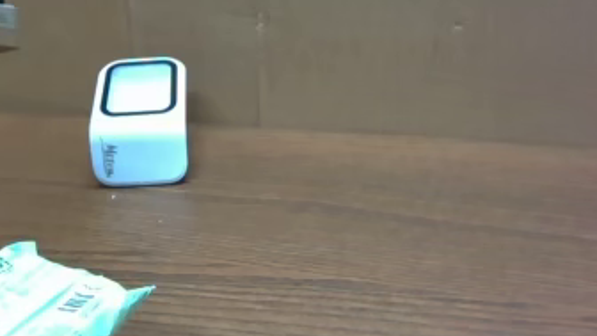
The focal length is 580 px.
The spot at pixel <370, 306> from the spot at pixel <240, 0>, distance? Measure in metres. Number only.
0.352
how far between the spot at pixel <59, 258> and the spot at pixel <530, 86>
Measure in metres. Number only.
0.458
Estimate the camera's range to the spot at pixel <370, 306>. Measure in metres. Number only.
0.389
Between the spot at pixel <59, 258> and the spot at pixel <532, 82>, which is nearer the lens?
spot at pixel <59, 258>
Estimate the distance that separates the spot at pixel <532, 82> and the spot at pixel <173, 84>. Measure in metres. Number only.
0.341
